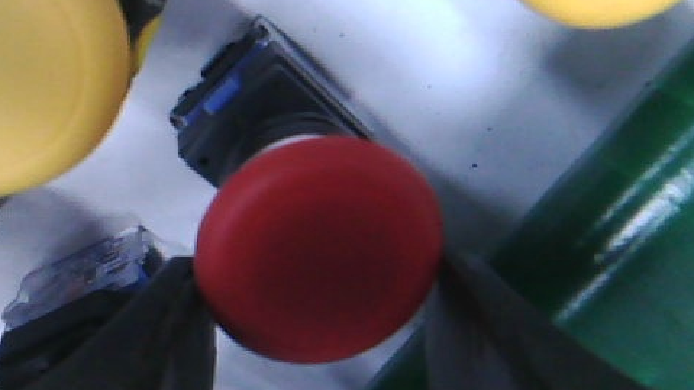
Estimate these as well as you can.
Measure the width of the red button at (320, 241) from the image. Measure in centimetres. 3.8 cm
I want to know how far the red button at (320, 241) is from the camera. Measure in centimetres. 10.6 cm
